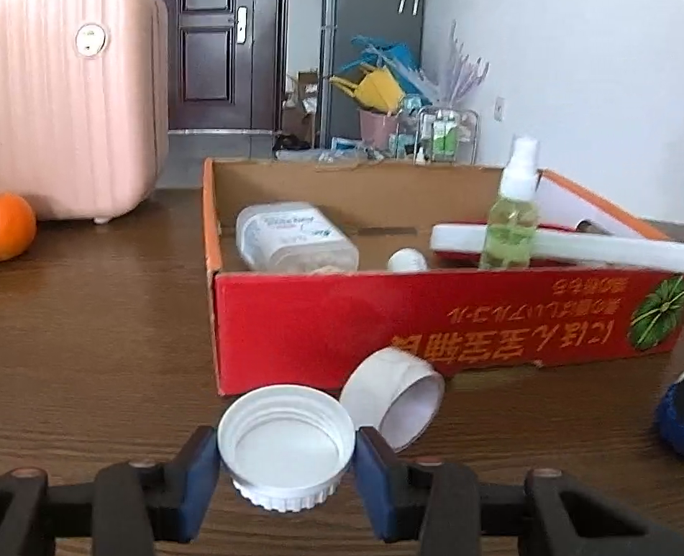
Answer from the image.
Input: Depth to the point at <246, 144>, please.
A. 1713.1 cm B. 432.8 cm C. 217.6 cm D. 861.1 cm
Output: B
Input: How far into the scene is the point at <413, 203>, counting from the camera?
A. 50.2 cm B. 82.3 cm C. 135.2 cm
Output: A
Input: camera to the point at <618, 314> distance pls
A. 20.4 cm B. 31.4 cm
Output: B
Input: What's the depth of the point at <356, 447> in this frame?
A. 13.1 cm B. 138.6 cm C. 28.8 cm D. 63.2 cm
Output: A
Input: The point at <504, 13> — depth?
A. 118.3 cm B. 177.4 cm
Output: B
